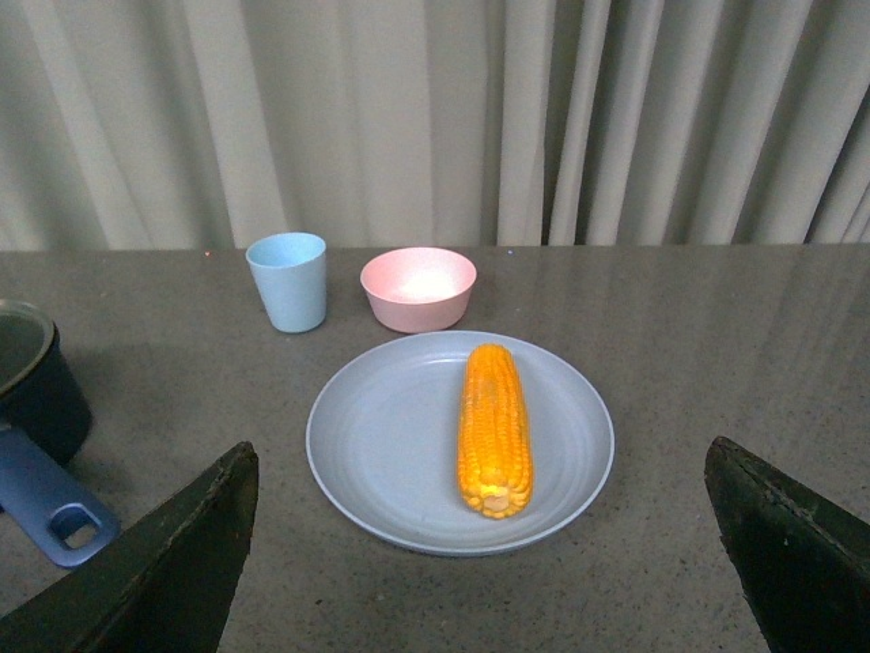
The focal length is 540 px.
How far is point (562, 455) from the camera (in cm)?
39.5
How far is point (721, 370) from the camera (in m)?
0.493
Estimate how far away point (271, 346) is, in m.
0.530
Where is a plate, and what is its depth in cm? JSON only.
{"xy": [382, 436], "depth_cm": 41.8}
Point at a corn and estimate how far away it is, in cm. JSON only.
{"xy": [492, 429], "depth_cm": 36.3}
